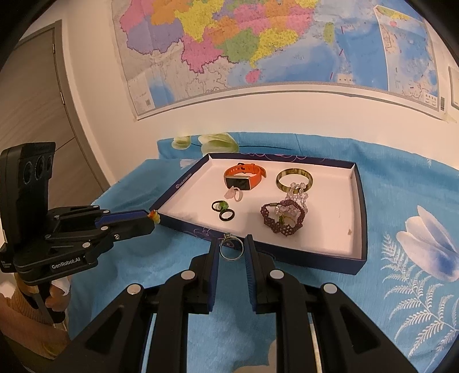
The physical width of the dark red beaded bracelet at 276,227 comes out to 5.5 cm.
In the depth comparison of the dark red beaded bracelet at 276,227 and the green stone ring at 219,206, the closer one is the dark red beaded bracelet.
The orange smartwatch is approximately 6.3 cm in width.
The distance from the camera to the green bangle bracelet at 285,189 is 25.9 cm.
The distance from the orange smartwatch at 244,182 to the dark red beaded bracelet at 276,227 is 9.7 cm.
